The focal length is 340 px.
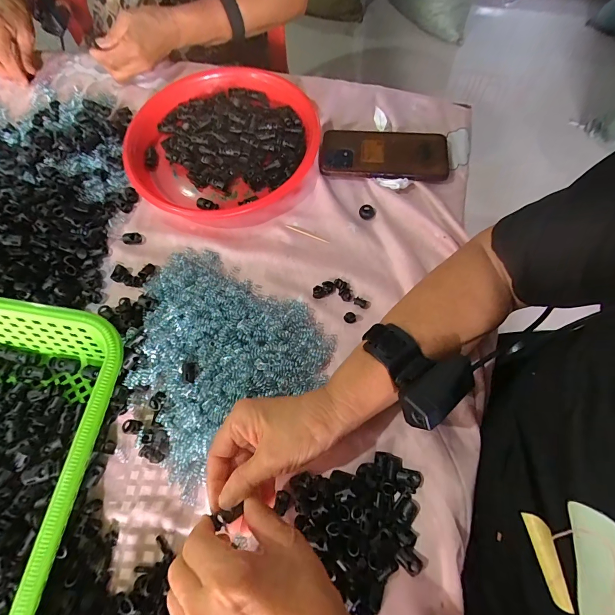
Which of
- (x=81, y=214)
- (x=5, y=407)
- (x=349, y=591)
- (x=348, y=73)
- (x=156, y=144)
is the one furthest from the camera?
(x=348, y=73)

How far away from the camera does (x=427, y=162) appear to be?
1.443 feet

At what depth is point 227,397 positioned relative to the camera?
0.330 meters

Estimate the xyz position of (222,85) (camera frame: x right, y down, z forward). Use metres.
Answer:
(-0.127, -0.329, 0.499)

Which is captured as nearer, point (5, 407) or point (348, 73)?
point (5, 407)

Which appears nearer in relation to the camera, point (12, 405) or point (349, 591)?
point (349, 591)

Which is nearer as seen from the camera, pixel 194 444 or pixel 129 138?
pixel 194 444

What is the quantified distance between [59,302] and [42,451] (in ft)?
0.534

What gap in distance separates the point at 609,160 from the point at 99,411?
1.456 feet

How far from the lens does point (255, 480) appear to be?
0.260 m

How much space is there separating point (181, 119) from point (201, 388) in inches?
15.30

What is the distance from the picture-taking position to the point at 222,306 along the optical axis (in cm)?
36.3

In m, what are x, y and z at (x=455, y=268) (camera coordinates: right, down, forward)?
(0.142, -0.037, 0.323)

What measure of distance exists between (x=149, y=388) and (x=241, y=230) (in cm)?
21.2

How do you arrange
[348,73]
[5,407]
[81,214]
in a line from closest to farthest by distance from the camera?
[5,407], [81,214], [348,73]

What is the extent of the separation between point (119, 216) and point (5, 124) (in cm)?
26.2

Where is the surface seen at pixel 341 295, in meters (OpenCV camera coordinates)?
(0.039, -0.014, 0.384)

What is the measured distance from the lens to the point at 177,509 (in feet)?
1.037

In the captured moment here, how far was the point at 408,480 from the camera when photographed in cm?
30.2

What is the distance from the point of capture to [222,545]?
222mm

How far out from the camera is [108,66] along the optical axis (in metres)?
0.510

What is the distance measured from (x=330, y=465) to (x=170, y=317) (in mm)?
220

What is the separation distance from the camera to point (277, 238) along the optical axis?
411 mm
